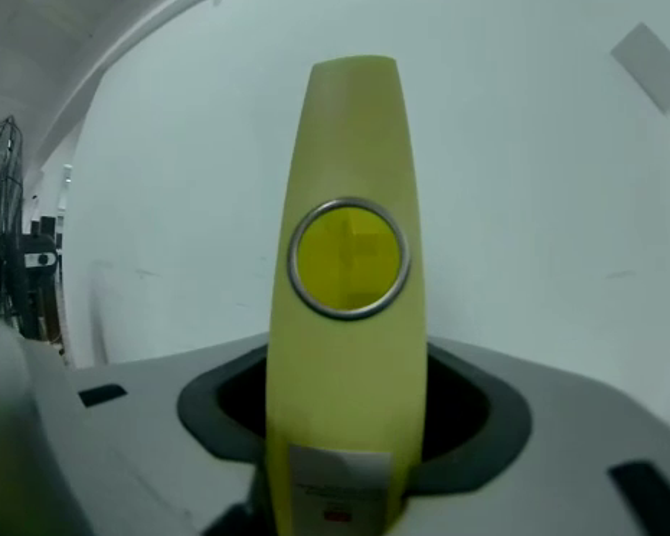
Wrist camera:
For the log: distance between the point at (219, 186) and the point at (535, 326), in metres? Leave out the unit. 0.611
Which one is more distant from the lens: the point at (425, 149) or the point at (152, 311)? point at (152, 311)
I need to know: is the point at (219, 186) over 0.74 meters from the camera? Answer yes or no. No
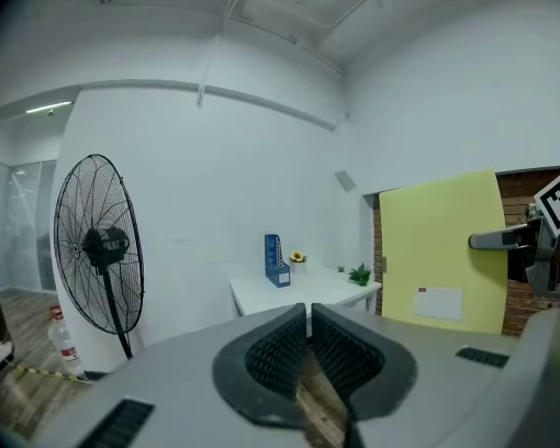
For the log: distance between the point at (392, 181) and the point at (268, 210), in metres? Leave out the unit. 1.036
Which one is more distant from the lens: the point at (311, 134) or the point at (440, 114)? point at (311, 134)
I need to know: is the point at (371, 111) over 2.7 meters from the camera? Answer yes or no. No
